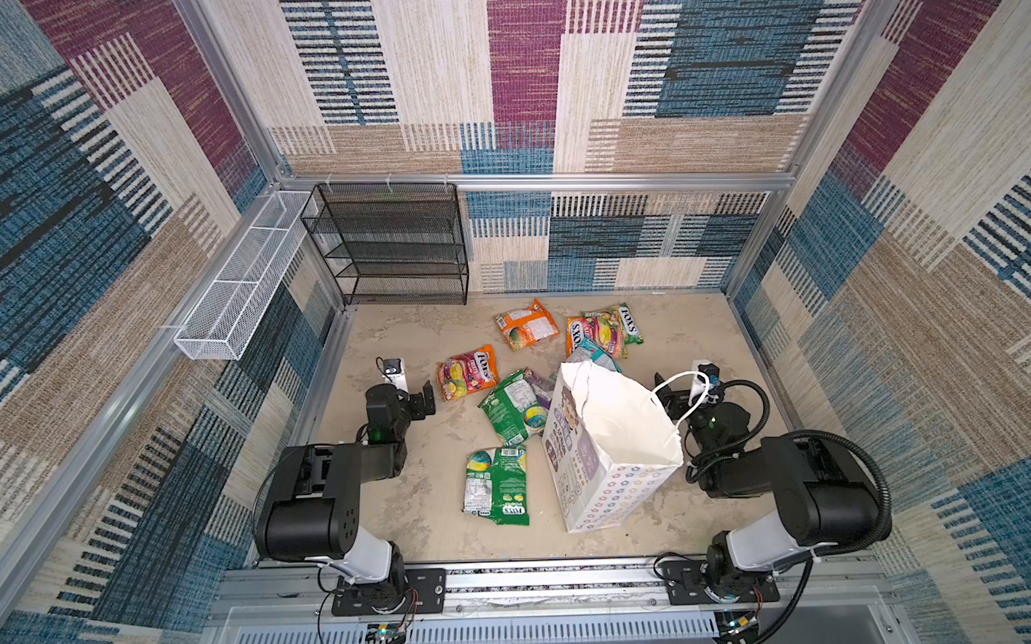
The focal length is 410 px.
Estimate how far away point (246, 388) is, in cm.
84.0
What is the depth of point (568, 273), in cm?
123.8
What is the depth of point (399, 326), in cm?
117.3
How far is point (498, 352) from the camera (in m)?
1.10
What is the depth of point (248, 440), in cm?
83.6
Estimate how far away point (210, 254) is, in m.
0.75
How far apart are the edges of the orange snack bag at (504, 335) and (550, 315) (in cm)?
14.1
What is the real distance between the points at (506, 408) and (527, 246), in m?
0.48
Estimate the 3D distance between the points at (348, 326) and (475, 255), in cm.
42.5
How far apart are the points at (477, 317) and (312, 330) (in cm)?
45.1
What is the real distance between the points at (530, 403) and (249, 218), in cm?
71.8
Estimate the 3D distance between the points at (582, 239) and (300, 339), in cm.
79.9
